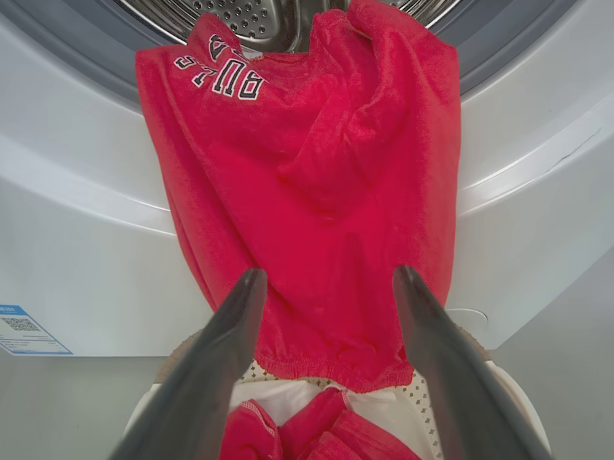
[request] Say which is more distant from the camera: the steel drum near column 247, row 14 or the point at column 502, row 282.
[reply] The point at column 502, row 282.
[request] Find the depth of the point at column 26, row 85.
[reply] 6.8 in.
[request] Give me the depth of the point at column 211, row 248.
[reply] 7.4 in.
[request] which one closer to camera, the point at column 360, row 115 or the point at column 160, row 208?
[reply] The point at column 360, row 115.
